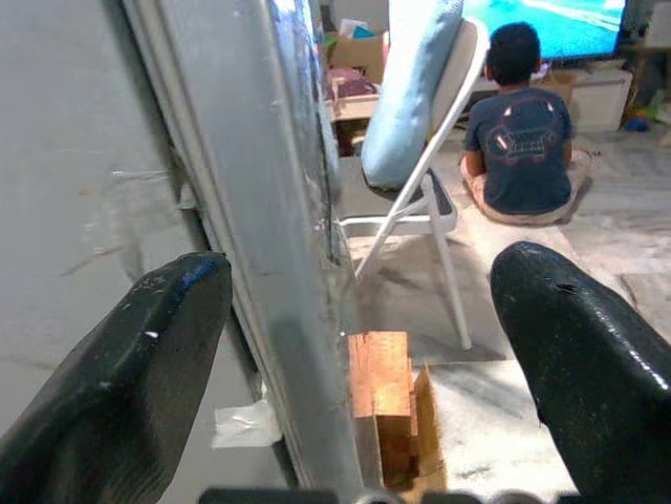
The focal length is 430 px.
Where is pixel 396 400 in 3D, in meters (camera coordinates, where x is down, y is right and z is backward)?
(0.278, 0.110, -0.800)

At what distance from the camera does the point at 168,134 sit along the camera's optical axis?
0.447 feet

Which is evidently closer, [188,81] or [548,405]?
[548,405]

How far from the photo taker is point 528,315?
0.09 metres

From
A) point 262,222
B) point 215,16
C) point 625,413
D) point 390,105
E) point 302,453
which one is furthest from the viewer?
point 390,105

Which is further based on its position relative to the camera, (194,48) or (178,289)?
(194,48)

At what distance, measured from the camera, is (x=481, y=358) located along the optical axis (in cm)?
103.6

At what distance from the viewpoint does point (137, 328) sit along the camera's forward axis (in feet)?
0.22

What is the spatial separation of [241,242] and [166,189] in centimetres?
3.0

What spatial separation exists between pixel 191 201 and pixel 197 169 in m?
0.01

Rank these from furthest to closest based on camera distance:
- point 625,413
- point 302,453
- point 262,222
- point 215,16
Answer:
point 302,453 → point 262,222 → point 215,16 → point 625,413

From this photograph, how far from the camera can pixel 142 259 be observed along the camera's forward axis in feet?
0.49

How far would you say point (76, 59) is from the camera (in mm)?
119

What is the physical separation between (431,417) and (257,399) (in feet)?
2.56

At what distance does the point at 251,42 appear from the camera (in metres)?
0.13

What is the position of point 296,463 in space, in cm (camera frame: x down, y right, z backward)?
(11.5, -2.3, -23.2)

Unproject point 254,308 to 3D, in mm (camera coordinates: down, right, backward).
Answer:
(22, -32, -167)

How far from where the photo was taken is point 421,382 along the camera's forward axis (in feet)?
3.18

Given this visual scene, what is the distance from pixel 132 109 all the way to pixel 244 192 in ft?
0.14

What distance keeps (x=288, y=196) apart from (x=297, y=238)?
1.7 centimetres

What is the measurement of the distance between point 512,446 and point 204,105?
96.3cm

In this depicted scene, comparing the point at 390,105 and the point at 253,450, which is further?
the point at 390,105

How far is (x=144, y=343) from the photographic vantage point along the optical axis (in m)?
0.06
